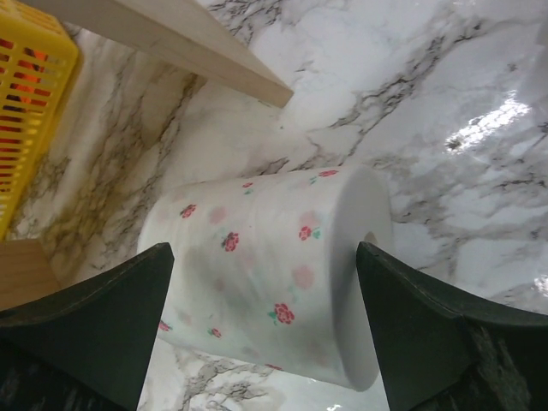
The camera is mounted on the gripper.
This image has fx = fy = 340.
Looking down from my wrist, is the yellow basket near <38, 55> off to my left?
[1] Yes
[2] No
1
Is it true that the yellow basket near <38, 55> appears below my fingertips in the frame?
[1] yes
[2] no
2
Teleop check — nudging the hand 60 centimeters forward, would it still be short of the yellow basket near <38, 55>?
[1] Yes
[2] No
2
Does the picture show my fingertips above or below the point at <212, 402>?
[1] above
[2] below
1
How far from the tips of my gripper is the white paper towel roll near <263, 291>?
1.8 centimeters.
